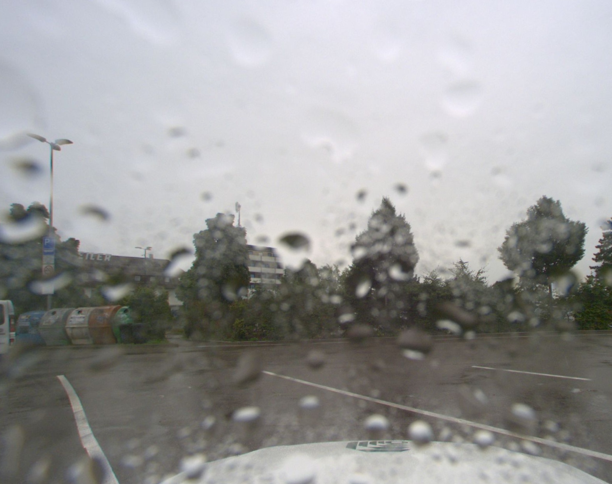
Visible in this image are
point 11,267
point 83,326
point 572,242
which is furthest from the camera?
point 11,267

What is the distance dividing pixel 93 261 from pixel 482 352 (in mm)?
73114

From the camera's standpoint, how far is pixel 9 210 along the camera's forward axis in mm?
24471

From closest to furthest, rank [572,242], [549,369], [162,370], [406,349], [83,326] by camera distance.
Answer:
[549,369] → [162,370] → [406,349] → [572,242] → [83,326]

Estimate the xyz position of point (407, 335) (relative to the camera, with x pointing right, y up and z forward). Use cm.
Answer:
(467, -421, 1648)

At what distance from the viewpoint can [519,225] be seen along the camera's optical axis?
652 inches

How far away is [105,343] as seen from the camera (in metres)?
18.8

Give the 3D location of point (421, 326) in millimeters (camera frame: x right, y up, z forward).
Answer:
(5342, -3764, 16442)

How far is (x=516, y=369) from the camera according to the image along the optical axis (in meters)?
7.15

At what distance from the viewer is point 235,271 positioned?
21.9m

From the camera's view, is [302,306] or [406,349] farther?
[302,306]

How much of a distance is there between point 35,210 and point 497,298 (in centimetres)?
2578

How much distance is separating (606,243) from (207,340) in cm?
5142

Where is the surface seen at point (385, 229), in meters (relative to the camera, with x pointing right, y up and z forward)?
(3.86, 0.60, 17.85)

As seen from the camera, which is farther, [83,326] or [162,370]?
[83,326]

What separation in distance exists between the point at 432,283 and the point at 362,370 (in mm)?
9952

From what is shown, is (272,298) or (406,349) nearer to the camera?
(406,349)

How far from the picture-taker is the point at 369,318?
1702 centimetres

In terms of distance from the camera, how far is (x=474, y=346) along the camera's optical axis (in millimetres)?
10867

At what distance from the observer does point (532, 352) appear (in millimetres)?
9014

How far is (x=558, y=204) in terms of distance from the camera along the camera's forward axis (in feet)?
53.6

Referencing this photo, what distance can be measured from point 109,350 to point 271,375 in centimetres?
1097

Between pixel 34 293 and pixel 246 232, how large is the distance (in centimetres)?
1142
